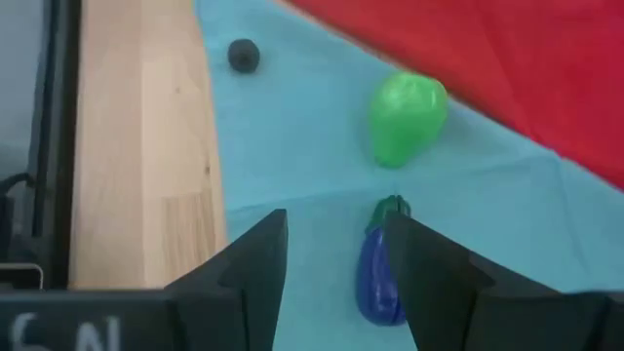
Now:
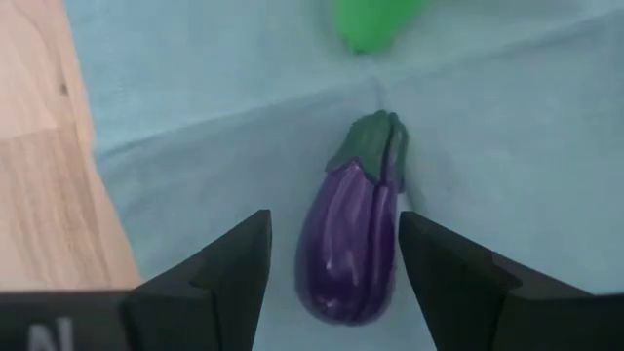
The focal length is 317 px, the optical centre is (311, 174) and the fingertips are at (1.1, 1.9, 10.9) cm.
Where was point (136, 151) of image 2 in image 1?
[249, 212]
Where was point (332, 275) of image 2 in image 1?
[380, 298]
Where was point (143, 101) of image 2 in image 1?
[255, 182]
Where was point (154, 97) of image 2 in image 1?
[262, 180]
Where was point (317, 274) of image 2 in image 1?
[371, 298]
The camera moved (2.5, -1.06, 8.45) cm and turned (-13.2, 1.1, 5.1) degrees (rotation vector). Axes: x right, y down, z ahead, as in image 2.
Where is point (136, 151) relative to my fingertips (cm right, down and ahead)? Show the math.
In image 1: (249, 212)
Lens distortion: small
With the camera's turn undone = (249, 212) rotated by (13.2, -1.1, -5.1) degrees = (243, 144)
Parallax in x = 243 - 136 = 107 px
Pixels from centre = 243 - 311 = -68 px
Depth = (focal length · move right - pixels from centre · move ahead) / parallax = (317 · 2.5 - (-68) · 8.45) / 107 = (792.5 - (-574.6)) / 107 = 1367.1 / 107 = 12.8 cm
Right of the camera = (x - centre x) · depth / focal length = (136 - 311) · 12.8 / 317 = -7.1 cm
Down from the camera = (y - centre y) · depth / focal length = (151 - 174) · 12.8 / 317 = -0.9 cm
Offset = (right, down, depth) - fingertips = (-7.1, -0.9, 12.8) - (1.1, 1.9, 10.9) = (-8.2, -2.8, 1.9) cm
Between the fingers? no
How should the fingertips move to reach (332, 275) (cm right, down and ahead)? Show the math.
In image 1: (380, 298)
Lens distortion: small
With the camera's turn undone = (380, 298) rotated by (13.2, -1.1, -5.1) degrees = (377, 213)
Parallax in y = 213 - 275 = -62 px
Pixels from centre = 213 - 174 = 39 px
Depth = (focal length · move down - pixels from centre · move ahead) / parallax = (317 · (-1.06) - 39 · 8.45) / (-62) = (-336.02 - 329.55) / (-62) = -665.57 / (-62) = 10.7 cm
Right of the camera = (x - centre x) · depth / focal length = (332 - 311) · 10.7 / 317 = 0.7 cm
Down from the camera = (y - centre y) · depth / focal length = (275 - 174) · 10.7 / 317 = 3.4 cm
Offset = (right, down, depth) - fingertips = (0.7, 3.4, 10.7) - (1.1, 1.9, 10.9) = (-0.4, 1.5, -0.2) cm
Between the fingers? maybe
